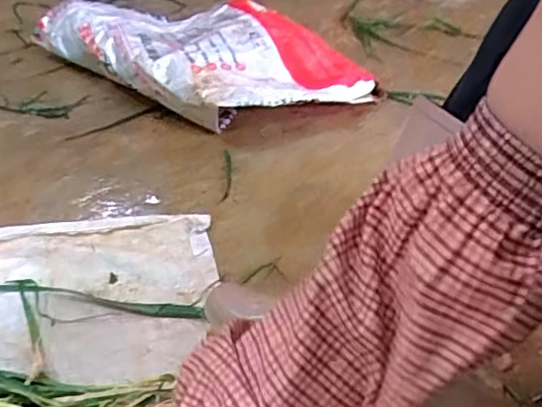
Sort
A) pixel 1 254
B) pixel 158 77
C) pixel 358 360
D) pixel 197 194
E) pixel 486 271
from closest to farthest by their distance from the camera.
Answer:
pixel 486 271 < pixel 358 360 < pixel 1 254 < pixel 197 194 < pixel 158 77

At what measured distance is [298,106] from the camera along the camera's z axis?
1133 mm

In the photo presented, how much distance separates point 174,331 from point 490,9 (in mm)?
1585

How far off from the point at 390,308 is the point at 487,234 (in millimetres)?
73

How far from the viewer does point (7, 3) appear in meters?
1.511

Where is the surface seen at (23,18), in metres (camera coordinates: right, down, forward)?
(-0.623, -0.466, 1.479)

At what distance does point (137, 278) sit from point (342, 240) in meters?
0.521

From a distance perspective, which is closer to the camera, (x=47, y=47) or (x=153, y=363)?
(x=153, y=363)

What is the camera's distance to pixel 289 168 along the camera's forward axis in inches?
40.47

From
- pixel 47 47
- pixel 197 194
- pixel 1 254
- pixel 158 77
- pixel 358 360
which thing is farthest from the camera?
pixel 47 47

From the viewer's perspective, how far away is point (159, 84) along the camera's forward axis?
1076 mm

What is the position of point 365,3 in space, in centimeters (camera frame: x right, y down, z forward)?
(28.9, -61.0, 181.8)

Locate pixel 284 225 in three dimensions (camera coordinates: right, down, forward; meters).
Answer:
(0.021, 0.034, 0.890)

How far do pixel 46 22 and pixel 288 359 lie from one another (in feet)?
3.800

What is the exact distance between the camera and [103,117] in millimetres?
1135

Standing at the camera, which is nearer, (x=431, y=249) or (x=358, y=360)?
(x=431, y=249)

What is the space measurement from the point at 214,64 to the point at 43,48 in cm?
48.2

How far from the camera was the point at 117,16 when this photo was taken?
1221 millimetres

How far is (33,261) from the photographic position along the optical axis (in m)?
0.798

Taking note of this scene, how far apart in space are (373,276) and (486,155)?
8.3 cm

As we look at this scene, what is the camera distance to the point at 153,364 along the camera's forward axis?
0.669 metres

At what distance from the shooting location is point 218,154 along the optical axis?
1047 mm
